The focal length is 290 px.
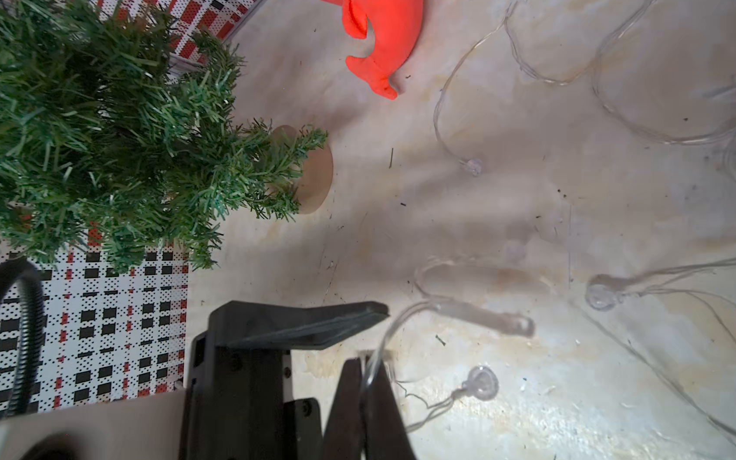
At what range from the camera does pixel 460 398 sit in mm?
268

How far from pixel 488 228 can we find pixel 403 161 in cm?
11.3

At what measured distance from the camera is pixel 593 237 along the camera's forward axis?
0.698 feet

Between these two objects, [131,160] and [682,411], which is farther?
[131,160]

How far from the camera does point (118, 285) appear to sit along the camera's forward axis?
0.627 m

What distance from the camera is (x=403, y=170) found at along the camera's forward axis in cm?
31.8

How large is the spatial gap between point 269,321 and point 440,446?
0.734 feet

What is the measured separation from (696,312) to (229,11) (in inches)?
32.69

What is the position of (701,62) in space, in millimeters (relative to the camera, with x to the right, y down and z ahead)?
(207, -97, 181)

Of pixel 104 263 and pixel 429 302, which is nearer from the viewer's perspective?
pixel 429 302

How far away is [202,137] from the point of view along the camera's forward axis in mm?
254

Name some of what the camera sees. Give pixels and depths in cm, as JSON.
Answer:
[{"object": "floor", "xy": [550, 221], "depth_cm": 23.0}]

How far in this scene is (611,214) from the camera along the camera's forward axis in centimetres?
20.7

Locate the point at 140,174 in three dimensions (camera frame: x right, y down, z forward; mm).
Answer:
(-185, -42, 231)

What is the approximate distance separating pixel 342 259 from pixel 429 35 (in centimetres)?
25.5

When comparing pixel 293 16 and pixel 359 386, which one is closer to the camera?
pixel 359 386

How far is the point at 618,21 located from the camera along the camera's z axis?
20.7 centimetres

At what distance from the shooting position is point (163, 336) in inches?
27.01
